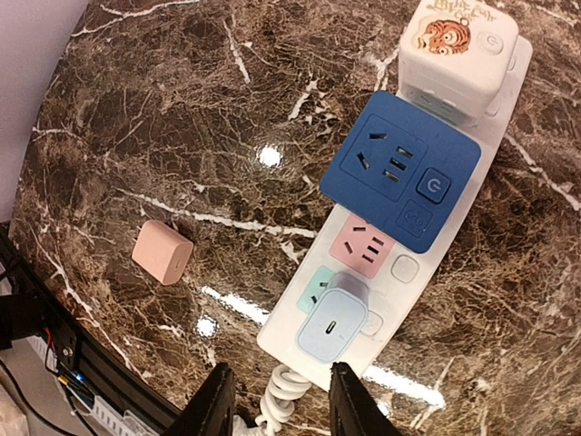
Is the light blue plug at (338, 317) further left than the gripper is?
nope
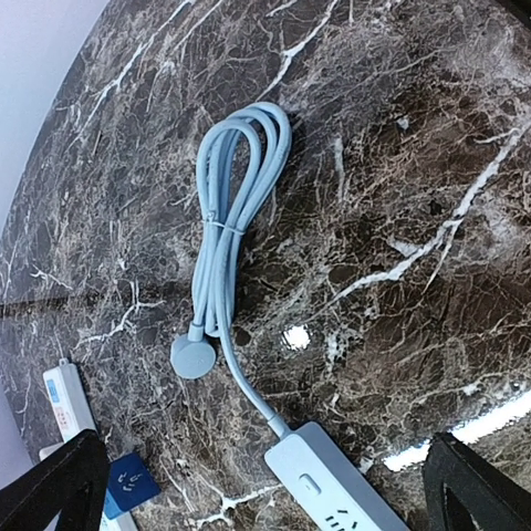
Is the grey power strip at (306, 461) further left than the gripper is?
nope
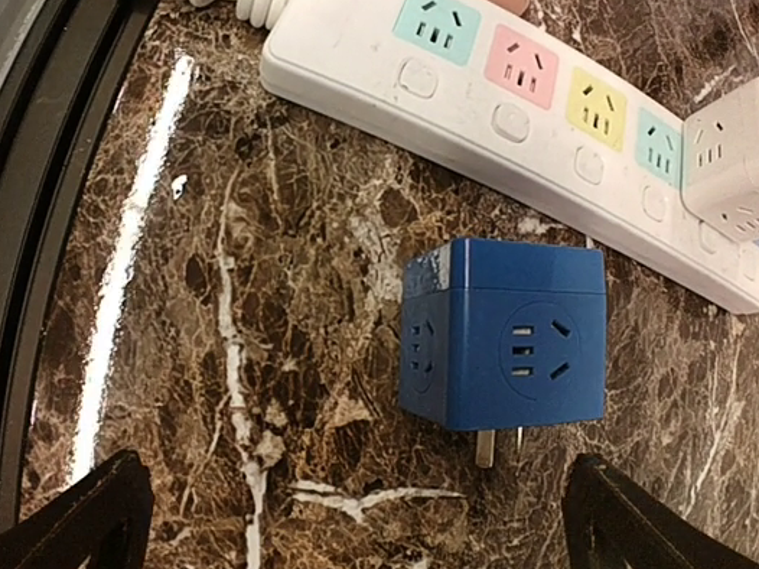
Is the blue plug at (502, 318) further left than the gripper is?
nope
